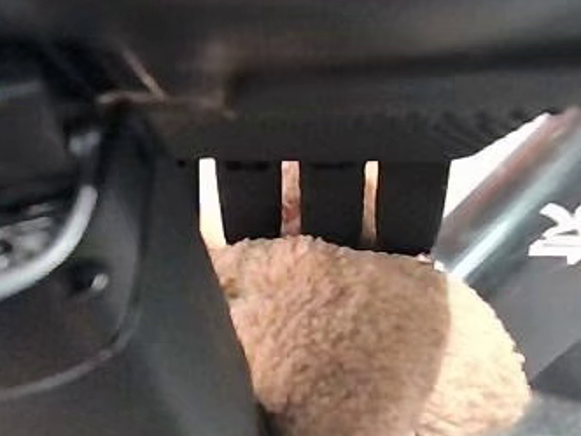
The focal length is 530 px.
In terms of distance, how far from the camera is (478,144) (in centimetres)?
8.3

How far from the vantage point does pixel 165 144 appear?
0.073 m

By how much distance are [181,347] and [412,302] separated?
5.1 centimetres

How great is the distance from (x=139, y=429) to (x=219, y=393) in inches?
0.63

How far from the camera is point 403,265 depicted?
4.13 inches

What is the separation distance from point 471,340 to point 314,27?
74 millimetres

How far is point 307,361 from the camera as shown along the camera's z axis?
0.322ft

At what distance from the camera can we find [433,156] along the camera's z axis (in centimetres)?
8.8

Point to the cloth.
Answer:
(375, 359)

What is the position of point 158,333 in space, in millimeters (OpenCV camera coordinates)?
(-17, 14, 65)

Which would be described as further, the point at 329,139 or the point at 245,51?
the point at 329,139

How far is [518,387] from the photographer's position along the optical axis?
0.351 feet

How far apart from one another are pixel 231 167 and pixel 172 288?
3.9 centimetres

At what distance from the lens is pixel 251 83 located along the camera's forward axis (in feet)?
0.190

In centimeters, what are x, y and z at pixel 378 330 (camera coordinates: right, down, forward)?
(1.7, 2.2, 10.1)

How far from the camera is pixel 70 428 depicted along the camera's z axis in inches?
2.43

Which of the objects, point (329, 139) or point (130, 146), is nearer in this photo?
point (130, 146)
